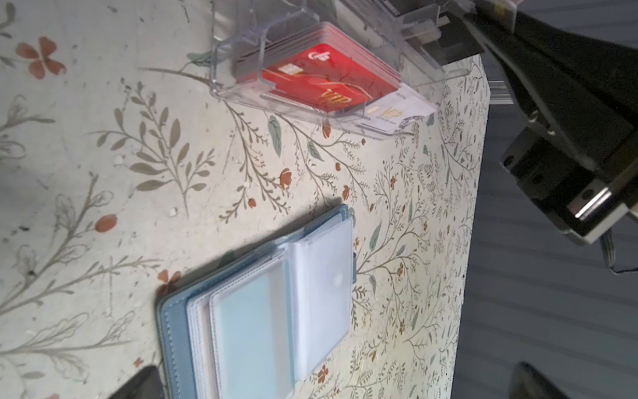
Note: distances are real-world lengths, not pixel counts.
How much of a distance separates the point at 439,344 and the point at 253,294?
20.32 inches

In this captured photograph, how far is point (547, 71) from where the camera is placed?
140 millimetres

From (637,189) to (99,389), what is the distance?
23.4 cm

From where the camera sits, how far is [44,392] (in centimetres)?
12.8

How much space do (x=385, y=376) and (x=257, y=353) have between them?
0.846ft

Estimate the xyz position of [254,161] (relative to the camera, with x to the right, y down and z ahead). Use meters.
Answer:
(-0.036, -0.020, 0.196)

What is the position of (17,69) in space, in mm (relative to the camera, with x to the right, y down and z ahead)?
(-92, -37, 110)

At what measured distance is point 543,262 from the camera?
72.0 cm

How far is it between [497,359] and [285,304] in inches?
27.91

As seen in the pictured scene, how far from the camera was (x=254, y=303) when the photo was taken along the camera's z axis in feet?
0.64

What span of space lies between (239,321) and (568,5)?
66.4 centimetres

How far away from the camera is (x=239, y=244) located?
19.6 centimetres

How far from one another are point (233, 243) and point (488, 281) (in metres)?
0.73

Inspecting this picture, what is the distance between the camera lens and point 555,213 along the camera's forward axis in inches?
6.74

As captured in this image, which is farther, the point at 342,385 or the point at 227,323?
the point at 342,385

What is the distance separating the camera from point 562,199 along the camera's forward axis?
173mm

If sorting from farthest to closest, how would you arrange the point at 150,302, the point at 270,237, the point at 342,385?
the point at 342,385
the point at 270,237
the point at 150,302

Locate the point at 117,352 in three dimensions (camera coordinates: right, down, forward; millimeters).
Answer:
(-81, 58, 147)

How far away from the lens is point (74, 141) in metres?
0.12

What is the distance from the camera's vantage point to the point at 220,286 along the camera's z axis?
175 millimetres

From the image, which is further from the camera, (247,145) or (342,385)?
(342,385)

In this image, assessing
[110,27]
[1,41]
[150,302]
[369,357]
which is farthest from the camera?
[369,357]

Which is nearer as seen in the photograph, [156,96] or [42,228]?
[42,228]
